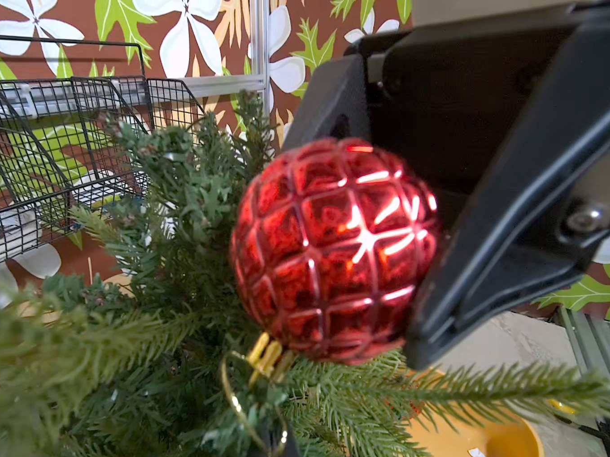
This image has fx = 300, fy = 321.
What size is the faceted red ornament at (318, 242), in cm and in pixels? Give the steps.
True size ≈ 4.2 cm
Opposite edges: (238, 213), (421, 280)
Apparent size = √((421 - 238)² + (280 - 213)²) = 195 px
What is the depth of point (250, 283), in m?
0.070
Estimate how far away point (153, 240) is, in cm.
14.0
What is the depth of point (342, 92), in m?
0.097
